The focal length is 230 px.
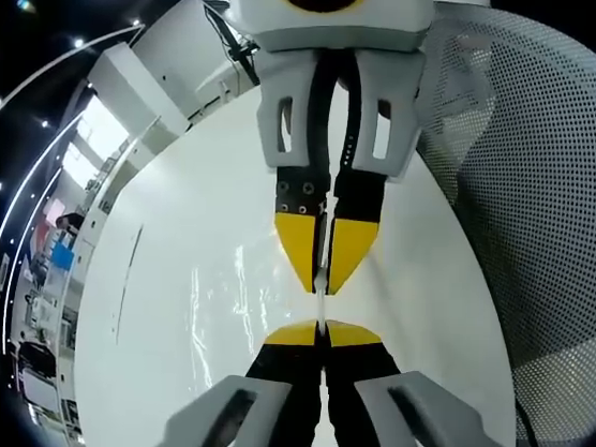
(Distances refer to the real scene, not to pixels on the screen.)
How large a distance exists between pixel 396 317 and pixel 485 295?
0.075 m

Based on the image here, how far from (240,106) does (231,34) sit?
34.4 cm

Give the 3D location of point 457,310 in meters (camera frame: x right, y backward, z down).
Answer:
(0.117, -0.129, 0.067)

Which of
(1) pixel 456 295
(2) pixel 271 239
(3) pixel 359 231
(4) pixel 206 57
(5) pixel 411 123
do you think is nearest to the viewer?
(5) pixel 411 123

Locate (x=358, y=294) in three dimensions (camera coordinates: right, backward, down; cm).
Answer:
(4.9, -17.5, 5.8)

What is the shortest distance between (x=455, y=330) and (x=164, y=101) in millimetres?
4250

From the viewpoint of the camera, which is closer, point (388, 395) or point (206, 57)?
point (388, 395)

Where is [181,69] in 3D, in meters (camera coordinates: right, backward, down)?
(-2.254, -3.089, -2.813)

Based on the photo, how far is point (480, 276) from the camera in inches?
5.16

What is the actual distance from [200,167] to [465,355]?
1.763 feet

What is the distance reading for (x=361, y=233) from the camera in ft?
0.359

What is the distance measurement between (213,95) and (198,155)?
4110 mm

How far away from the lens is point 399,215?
19.4 cm

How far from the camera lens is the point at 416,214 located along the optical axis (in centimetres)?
18.6

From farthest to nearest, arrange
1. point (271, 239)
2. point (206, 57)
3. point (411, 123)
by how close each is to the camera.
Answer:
point (206, 57)
point (271, 239)
point (411, 123)

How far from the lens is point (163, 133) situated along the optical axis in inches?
114.16

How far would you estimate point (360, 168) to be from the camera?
0.330ft

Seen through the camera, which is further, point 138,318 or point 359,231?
point 138,318

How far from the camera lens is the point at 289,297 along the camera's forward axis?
0.665ft

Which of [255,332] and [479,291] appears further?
[255,332]

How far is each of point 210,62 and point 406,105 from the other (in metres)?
4.479

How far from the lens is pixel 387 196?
0.210 m

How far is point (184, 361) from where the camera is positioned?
0.702 ft
